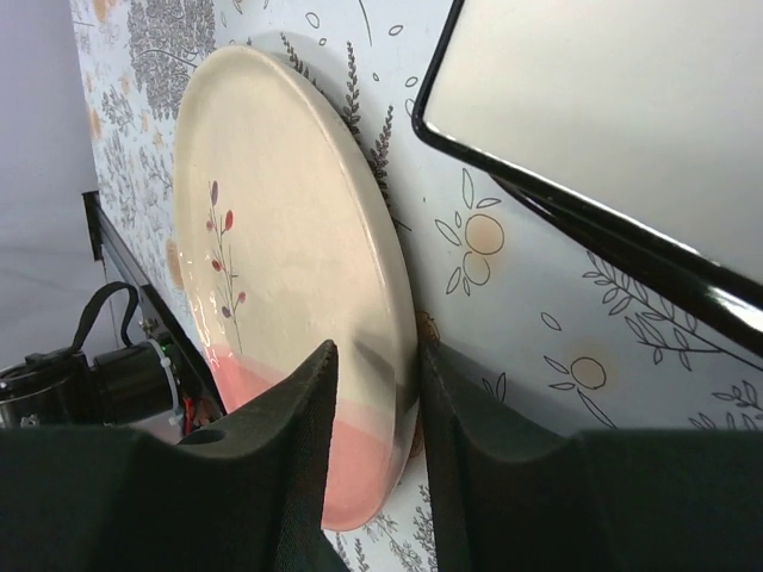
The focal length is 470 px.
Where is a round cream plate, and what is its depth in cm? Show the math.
Position in the image: (292, 265)
Edges: (222, 49), (372, 516)
Apparent size = √((372 - 222)² + (516 - 49)²) = 490 px
True size ≈ 19.1 cm
Depth = focal length · true size / apparent size = 470 · 19.1 / 490 = 18.3 cm
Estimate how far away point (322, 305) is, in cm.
18.2
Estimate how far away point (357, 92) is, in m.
0.150
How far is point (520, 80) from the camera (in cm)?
7.0
